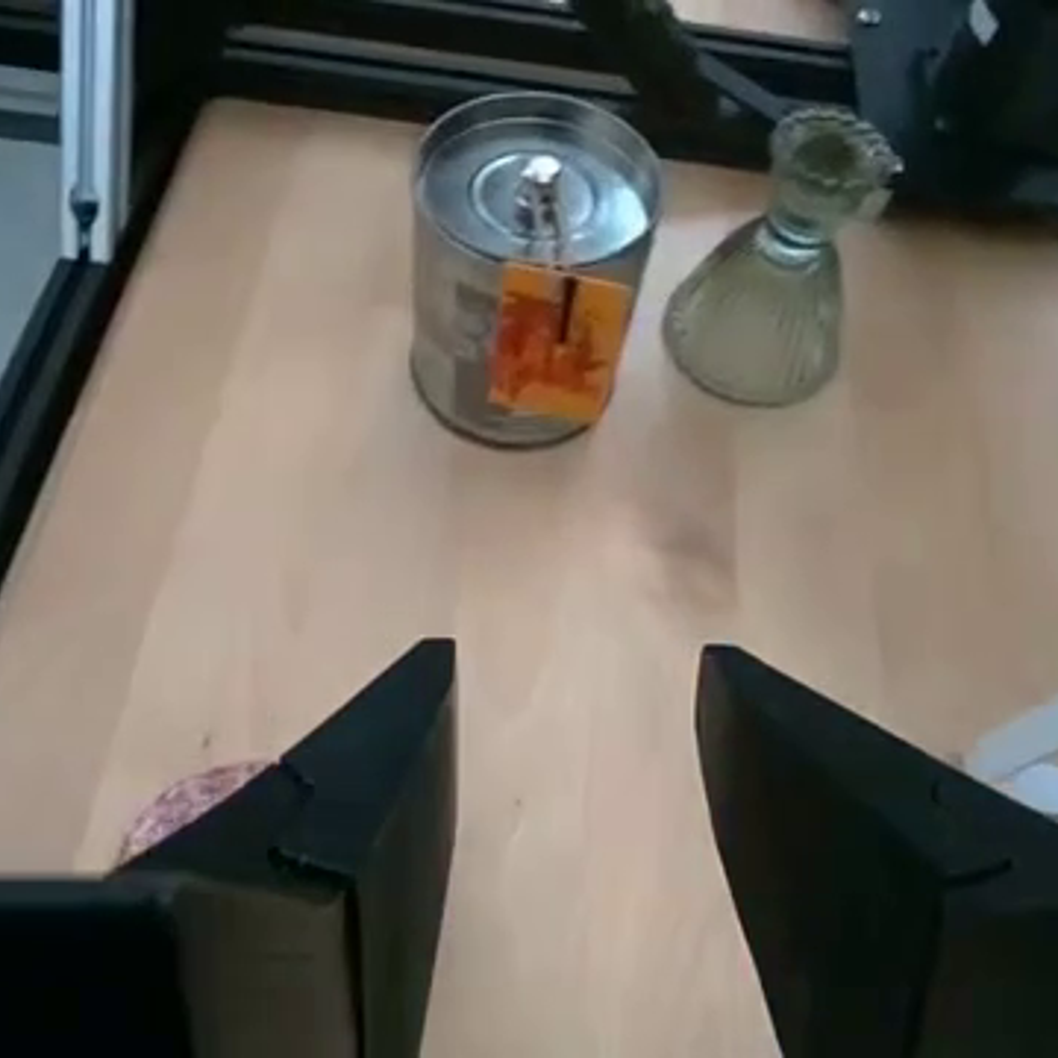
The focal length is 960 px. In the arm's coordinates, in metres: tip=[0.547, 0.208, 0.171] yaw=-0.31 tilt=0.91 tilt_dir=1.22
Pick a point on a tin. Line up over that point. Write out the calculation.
Tin: at (539, 171)
Spot straight below the gripper: (506, 938)
Error right in the picture ≈ 0.003 m
Error up in the picture ≈ 0.197 m
Picture right, in the arm's axes = (cos(yaw), sin(yaw)) = (cos(-0.31), sin(-0.31)) = (0.952, -0.305)
Picture up, in the arm's axes = (-sin(yaw), cos(yaw)) = (0.305, 0.952)
Move = error right * picture right + error up * picture up = 0.003 * (0.952, -0.305) + 0.197 * (0.305, 0.952) = (0.063, 0.187) m
Target = tip + move = (0.547, 0.208) + (0.063, 0.187) = (0.610, 0.395) m
Distance to move = sqrt(0.063^2 + 0.187^2) = 0.197 m
Lined up to begin with (within 0.02 m)? 0.197 >= 0.02, so no
